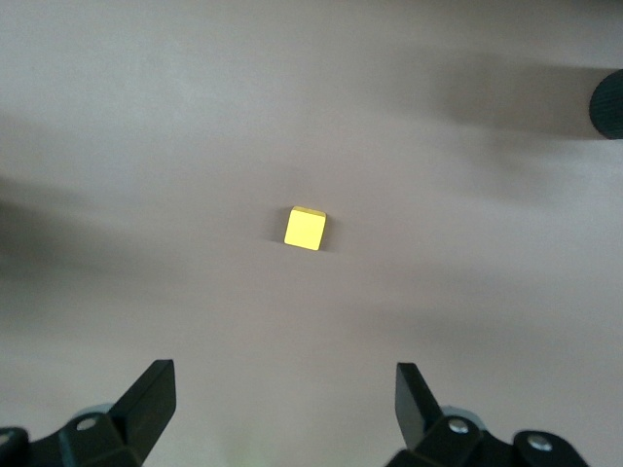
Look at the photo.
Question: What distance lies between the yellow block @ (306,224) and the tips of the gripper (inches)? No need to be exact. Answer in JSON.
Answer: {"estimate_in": 15}

